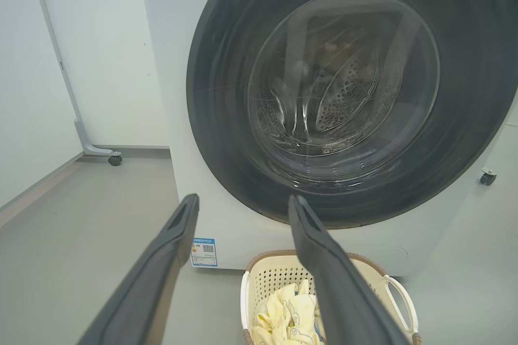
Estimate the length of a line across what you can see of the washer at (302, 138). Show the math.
Physical size ≈ 51.4 cm
Endpoints: (170, 138), (493, 138)
Apparent size = 493 − 170 = 323 px
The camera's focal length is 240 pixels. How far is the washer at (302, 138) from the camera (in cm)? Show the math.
Depth = focal length × physical size / apparent size = 240 × 51.4 / 323 = 38.2 cm
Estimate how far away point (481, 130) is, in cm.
33.8
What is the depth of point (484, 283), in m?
0.57
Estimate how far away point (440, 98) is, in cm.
34.7
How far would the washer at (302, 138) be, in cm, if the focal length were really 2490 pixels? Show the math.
Depth = focal length × physical size / apparent size = 2490 × 51.4 / 323 = 396.2 cm
